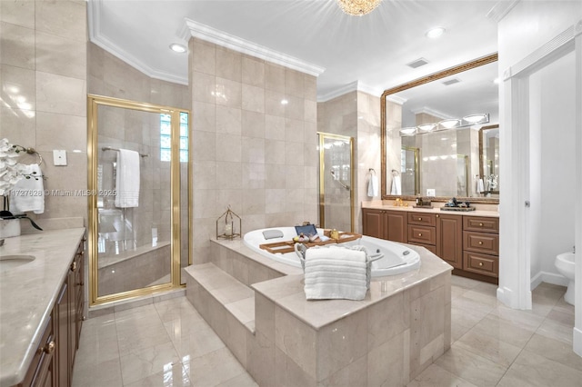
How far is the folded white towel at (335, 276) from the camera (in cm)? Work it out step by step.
Edge pixels: (303, 273), (366, 273)
Physical span: about 31.4 cm
Span in the image = 366 - 303 = 63 px
Focal length: about 270 px
Depth = focal length * physical span / span in the image = 270 * 31.4 / 63 = 134.6 cm
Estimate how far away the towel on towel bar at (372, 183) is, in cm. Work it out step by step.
Edge pixels: (371, 173), (371, 197)
Physical span: about 38.9 cm
Span in the image = 197 - 173 = 24 px
Depth = focal length * physical span / span in the image = 270 * 38.9 / 24 = 437.6 cm
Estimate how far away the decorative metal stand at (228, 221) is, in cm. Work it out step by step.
Edge pixels: (228, 206), (228, 239)
Physical span: about 36.9 cm
Span in the image = 239 - 206 = 33 px
Depth = focal length * physical span / span in the image = 270 * 36.9 / 33 = 301.9 cm
